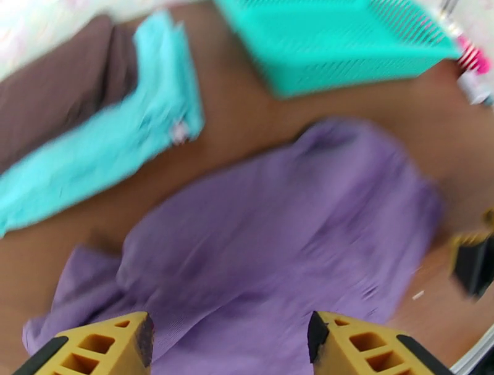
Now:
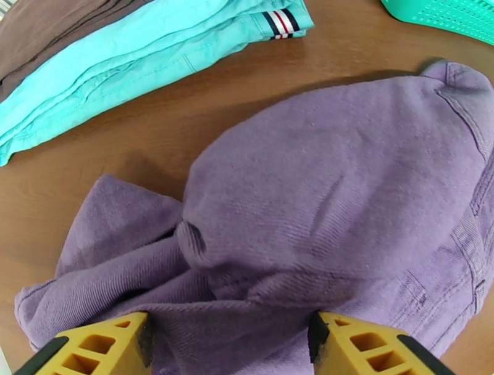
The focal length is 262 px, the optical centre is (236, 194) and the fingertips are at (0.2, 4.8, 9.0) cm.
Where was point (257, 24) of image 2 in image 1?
[164, 135]
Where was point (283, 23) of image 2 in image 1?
[182, 130]
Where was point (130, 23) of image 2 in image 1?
[82, 138]
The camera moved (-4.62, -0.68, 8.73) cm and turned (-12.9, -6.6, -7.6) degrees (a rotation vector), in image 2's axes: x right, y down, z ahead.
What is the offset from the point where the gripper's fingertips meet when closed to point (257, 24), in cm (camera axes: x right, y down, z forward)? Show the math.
In image 1: (164, 135)
Lens distortion: too large to triangulate
Estimated depth ≈ 14.5 cm
Right of the camera ≈ 1.4 cm
Down from the camera ≈ -11.4 cm
From the fingertips = (right, down, depth) - fingertips = (1.4, -11.4, 14.5) - (0.2, 4.8, 9.0) = (1.2, -16.2, 5.5) cm
Between the fingers? no
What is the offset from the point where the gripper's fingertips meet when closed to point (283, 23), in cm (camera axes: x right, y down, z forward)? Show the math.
In image 1: (182, 130)
Lens distortion: too large to triangulate
Estimated depth ≈ 14.3 cm
Right of the camera ≈ 3.2 cm
Down from the camera ≈ -11.5 cm
From the fingertips = (right, down, depth) - fingertips = (3.2, -11.5, 14.3) - (0.2, 4.8, 9.0) = (3.0, -16.3, 5.3) cm
Between the fingers? no
